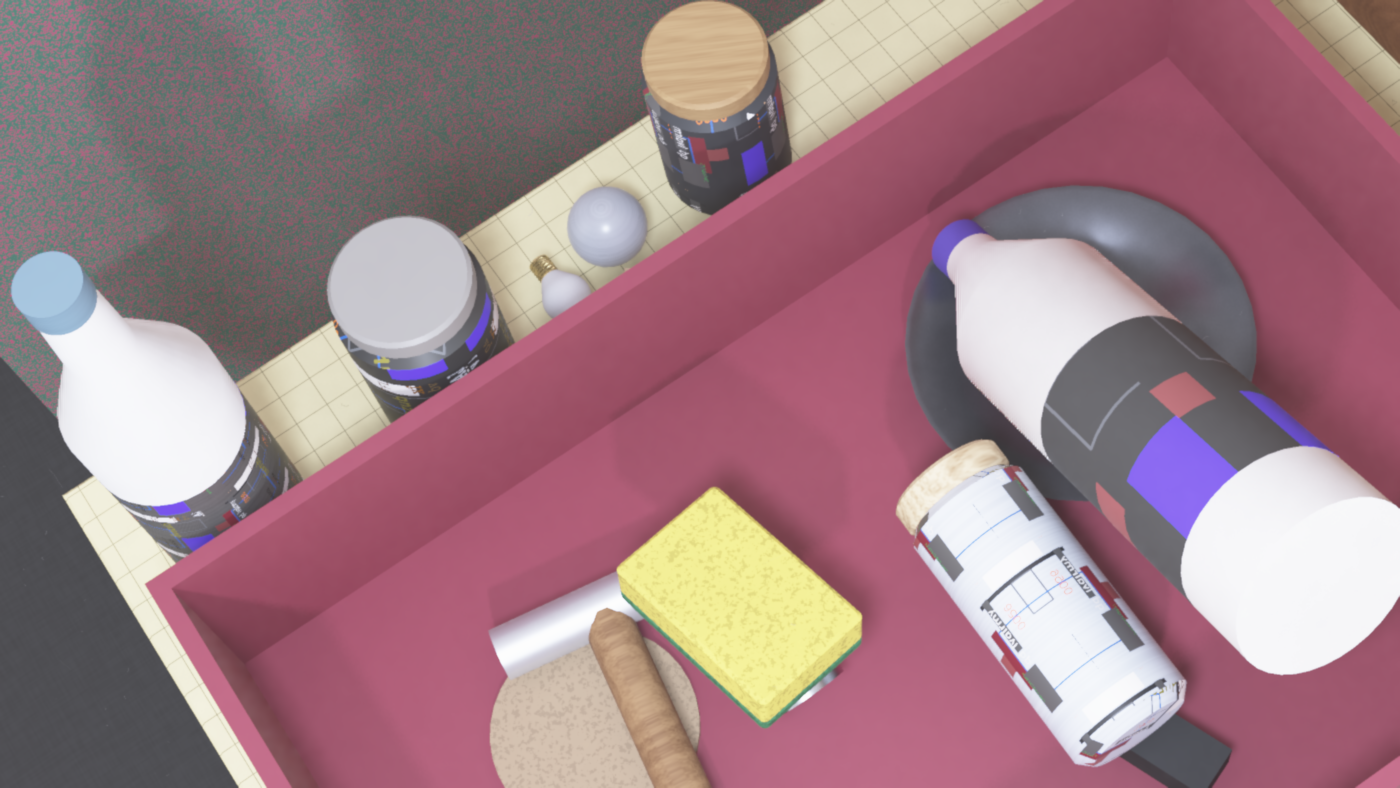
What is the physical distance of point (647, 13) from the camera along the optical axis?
168.1 centimetres

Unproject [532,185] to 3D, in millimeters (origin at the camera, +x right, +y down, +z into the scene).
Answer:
(-121, -150, 1767)

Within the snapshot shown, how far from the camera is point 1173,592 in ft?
3.917

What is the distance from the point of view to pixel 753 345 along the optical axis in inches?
50.16

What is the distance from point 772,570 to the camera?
112.2 centimetres

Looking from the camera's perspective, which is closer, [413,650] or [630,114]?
[413,650]

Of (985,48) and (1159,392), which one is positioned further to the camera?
(985,48)

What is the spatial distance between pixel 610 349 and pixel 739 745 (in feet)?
0.666

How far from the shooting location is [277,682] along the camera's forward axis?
1230 millimetres

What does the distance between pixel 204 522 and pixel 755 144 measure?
336 mm

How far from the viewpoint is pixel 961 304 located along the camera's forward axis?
46.48 inches

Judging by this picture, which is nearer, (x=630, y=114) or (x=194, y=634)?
(x=194, y=634)

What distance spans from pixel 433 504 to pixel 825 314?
0.746 ft

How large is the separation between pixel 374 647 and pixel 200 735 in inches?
33.28

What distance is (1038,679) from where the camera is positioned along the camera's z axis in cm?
110.9

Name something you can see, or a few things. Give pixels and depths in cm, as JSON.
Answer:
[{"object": "jar", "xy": [1040, 603], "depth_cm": 110.9}]

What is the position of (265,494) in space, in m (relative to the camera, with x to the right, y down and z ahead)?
(-0.207, 0.048, 1.164)

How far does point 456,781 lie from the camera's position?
47.19 inches
